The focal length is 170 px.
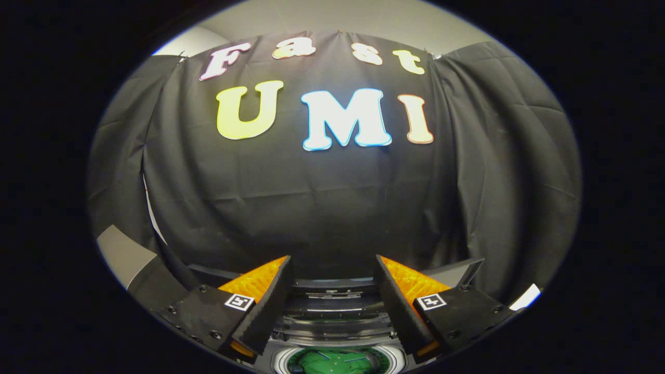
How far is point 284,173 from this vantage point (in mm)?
647

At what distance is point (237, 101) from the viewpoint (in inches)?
22.18

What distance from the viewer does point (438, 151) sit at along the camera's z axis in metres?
0.709

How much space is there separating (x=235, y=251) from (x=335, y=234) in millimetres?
499

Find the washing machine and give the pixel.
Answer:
[332,311]

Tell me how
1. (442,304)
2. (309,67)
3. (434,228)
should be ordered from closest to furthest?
(442,304) < (309,67) < (434,228)

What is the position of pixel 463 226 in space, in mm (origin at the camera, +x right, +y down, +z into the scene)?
(578, 172, 608)

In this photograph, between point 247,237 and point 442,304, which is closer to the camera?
point 442,304

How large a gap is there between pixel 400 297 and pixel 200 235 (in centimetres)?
89.6

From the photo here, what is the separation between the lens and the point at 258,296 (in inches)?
3.05

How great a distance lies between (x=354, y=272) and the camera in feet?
2.500

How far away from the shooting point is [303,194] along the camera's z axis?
66.7 centimetres

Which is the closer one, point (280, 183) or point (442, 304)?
point (442, 304)

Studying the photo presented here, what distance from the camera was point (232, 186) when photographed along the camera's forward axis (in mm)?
619

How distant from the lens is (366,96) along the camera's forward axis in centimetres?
62.5

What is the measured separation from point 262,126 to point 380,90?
56.4cm

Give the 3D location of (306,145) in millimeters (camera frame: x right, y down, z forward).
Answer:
(-120, -221, 640)

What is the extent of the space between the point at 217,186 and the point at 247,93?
1.650 feet
